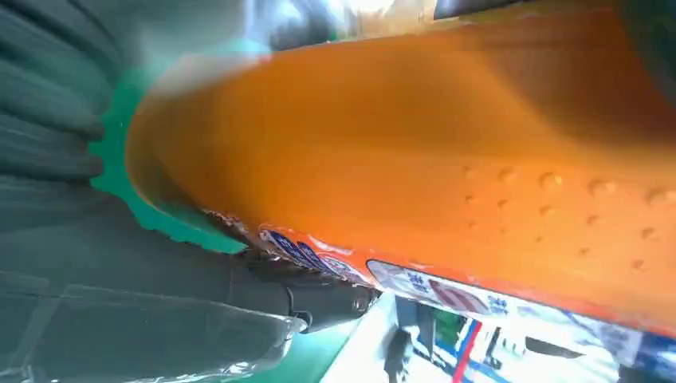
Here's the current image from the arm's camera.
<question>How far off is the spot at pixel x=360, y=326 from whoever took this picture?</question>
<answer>79 cm</answer>
